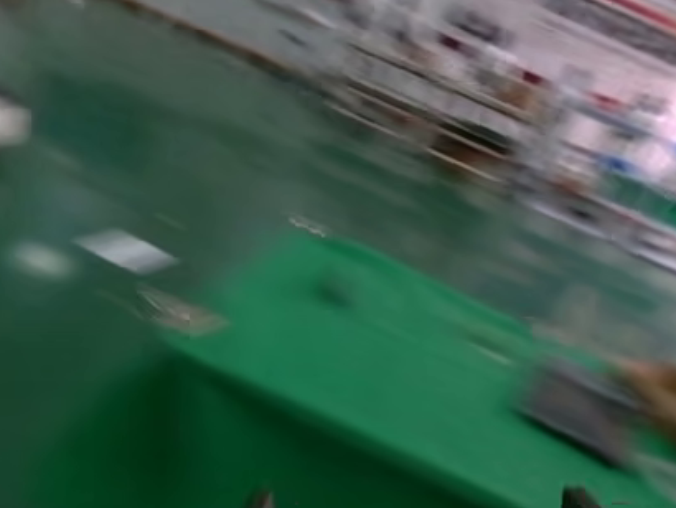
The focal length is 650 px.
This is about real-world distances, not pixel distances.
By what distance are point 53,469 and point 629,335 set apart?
3.982m

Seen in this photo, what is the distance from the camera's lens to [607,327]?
13.574 feet

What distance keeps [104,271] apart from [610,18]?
6.131 metres

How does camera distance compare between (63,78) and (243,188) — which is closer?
(243,188)

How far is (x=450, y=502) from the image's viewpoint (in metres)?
0.732

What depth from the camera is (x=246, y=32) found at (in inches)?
297.54

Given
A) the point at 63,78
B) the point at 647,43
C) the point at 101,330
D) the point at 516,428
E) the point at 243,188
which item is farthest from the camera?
the point at 647,43

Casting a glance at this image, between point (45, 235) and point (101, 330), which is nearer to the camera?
point (101, 330)

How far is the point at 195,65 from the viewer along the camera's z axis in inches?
260.72

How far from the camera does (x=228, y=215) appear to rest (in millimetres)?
3484

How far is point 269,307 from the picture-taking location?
939mm

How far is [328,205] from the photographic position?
4280mm

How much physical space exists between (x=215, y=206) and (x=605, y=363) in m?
2.648

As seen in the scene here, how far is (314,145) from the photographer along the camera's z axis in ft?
18.150

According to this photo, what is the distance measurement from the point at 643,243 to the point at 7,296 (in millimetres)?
6155

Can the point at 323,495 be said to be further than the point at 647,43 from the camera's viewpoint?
No

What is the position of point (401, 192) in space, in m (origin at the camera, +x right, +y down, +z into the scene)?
(0.523, -0.501, 5.266)

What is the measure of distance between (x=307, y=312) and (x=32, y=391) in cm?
119.9

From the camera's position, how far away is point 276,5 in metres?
7.418

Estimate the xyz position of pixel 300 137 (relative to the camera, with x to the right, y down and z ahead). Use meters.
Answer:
(-0.306, -0.988, 5.589)

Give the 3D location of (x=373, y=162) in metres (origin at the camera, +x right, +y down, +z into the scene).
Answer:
(0.325, -0.814, 5.797)

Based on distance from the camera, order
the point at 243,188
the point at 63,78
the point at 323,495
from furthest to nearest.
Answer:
the point at 63,78 → the point at 243,188 → the point at 323,495

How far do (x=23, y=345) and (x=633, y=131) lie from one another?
251.65 inches
